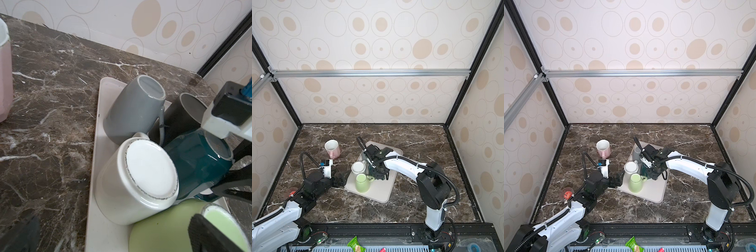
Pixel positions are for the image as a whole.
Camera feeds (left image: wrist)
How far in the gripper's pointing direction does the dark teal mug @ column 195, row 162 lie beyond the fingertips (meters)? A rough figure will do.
approximately 0.10 meters
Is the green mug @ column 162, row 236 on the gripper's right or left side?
right
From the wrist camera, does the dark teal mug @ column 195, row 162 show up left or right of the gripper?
right
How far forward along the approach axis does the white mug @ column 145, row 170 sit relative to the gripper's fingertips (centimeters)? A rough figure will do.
approximately 7 centimeters
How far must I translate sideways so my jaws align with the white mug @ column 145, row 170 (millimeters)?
37 millimeters to the right
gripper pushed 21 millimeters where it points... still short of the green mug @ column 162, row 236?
yes
